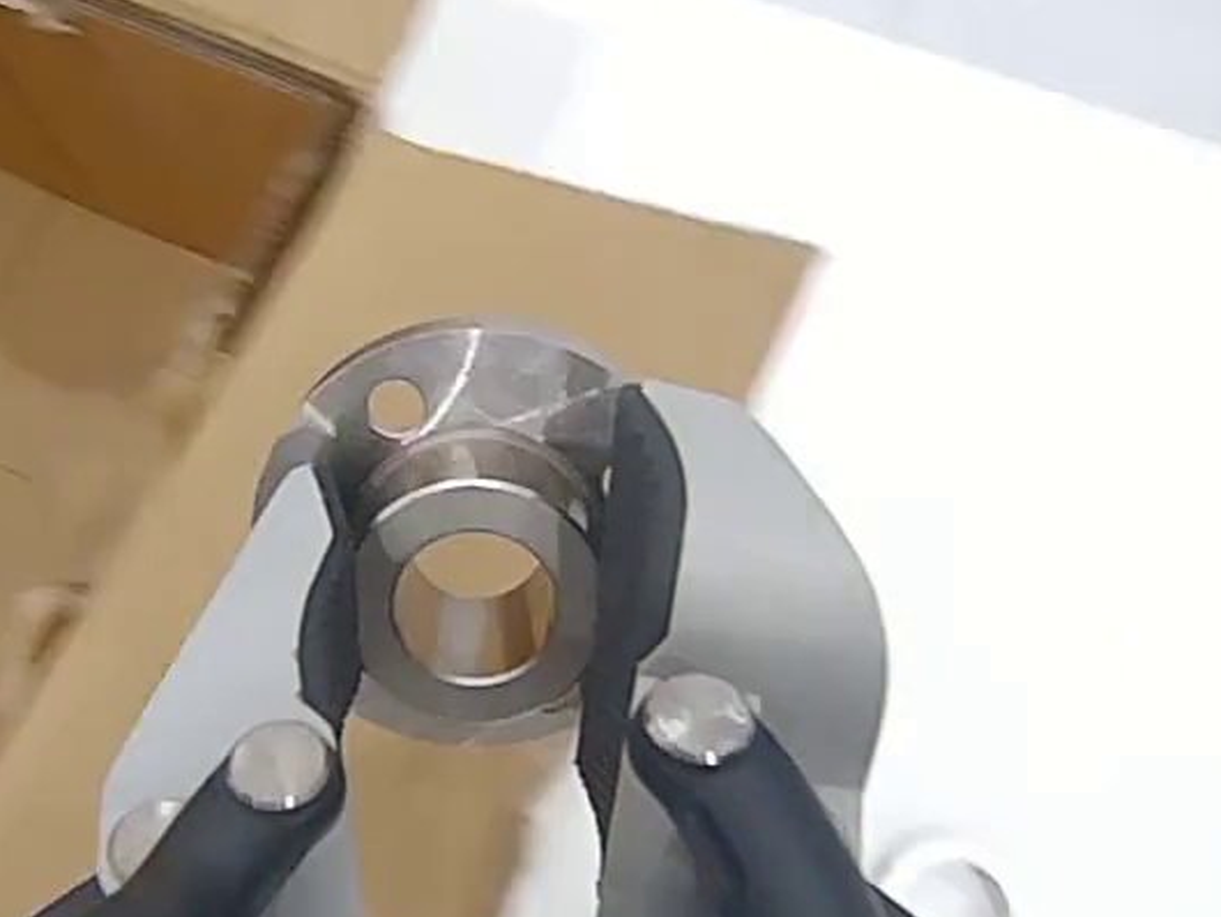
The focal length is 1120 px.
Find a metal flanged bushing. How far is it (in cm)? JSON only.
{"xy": [461, 445], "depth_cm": 12.7}
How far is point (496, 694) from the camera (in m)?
0.13
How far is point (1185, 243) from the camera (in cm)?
43.6
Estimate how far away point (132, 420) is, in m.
0.44
